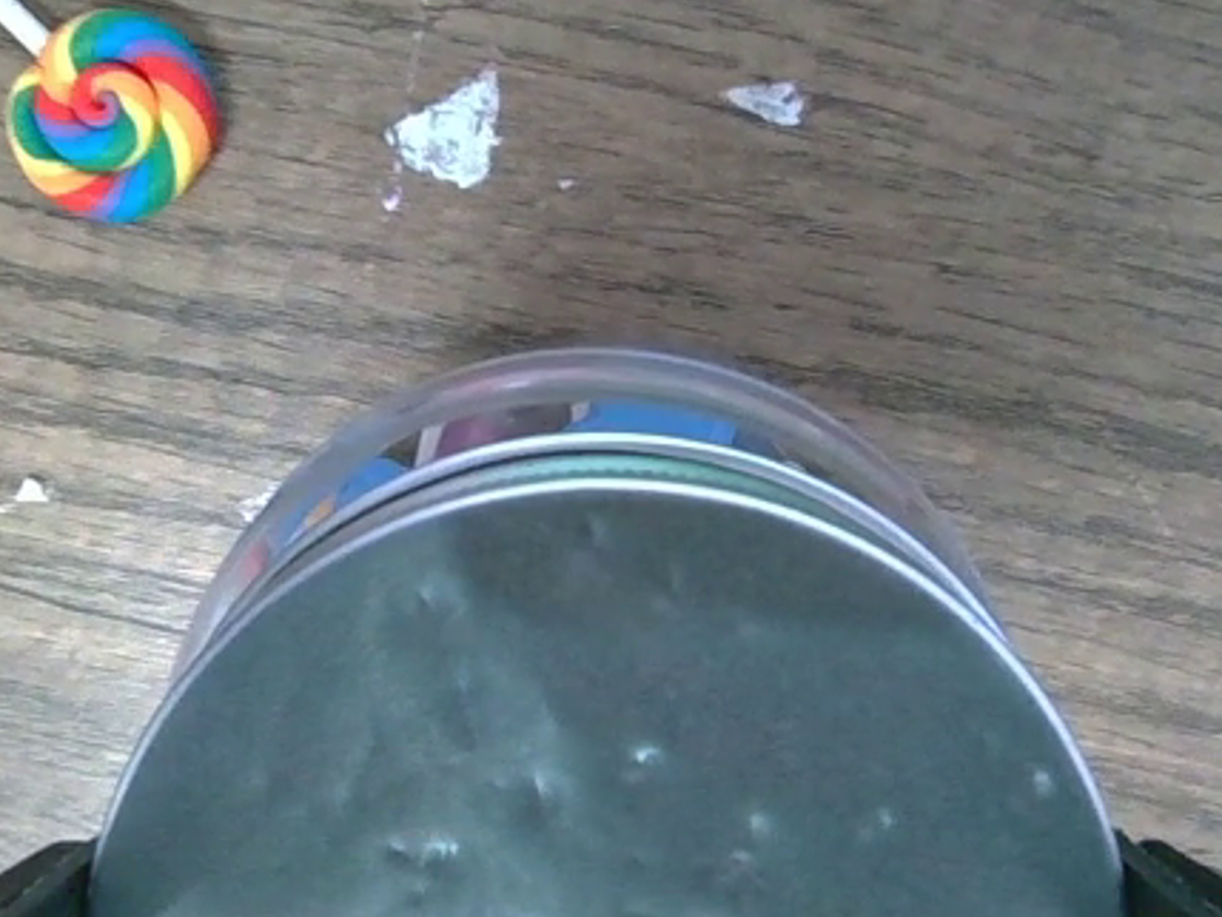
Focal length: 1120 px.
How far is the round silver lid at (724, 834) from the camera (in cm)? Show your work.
Real size ≈ 7.5 cm
Edges: (103, 838), (1108, 832)
Size in pixels = sqrt((1108 - 103)^2 + (838 - 832)^2) = 1005 px
Depth = focal length * real size / size in pixels = 1120 * 7.5 / 1005 = 8.4 cm
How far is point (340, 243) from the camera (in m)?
0.15
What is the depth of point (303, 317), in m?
0.15
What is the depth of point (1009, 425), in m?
0.16
